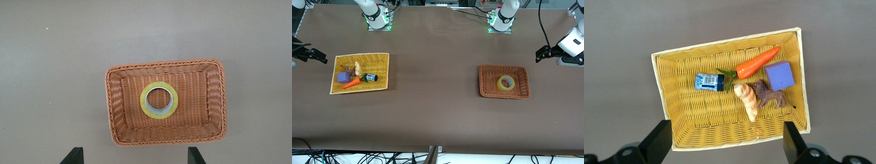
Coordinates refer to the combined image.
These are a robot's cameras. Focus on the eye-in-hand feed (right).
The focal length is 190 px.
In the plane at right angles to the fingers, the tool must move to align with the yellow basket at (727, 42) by 2.4 cm to the left and 5.8 cm up.
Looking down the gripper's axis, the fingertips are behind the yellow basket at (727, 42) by 31.4 cm.
